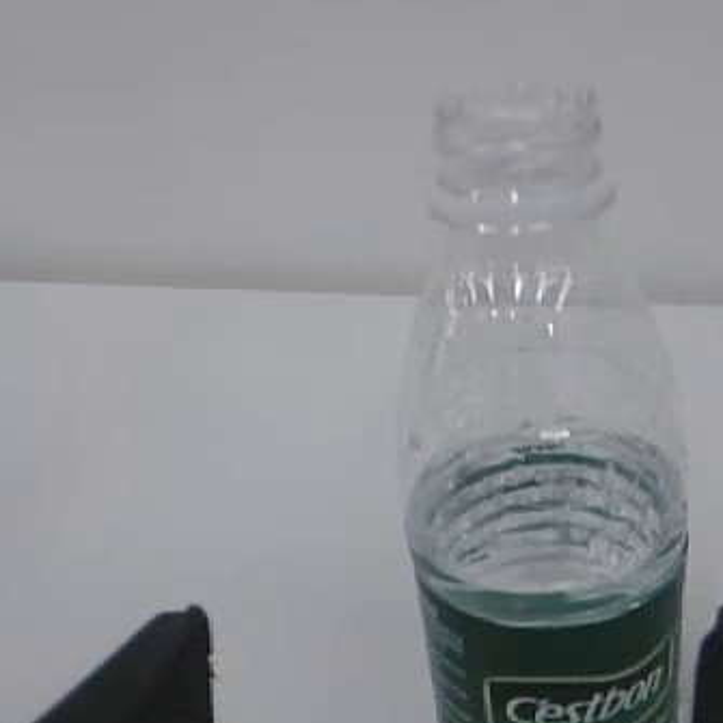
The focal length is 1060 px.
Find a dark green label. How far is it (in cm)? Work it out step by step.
Position in the image: (557, 715)
Edges: (438, 698), (677, 684)
Size in the image = sqrt((677 - 438)^2 + (698 - 684)^2) = 239 px
Physical size ≈ 5.3 cm
Depth = focal length * physical size / size in the image = 1060 * 5.3 / 239 = 23.5 cm
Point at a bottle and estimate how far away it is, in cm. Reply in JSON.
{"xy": [542, 449], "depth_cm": 20.1}
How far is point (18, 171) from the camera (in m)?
0.569
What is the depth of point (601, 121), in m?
0.470
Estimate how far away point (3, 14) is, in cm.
51.4
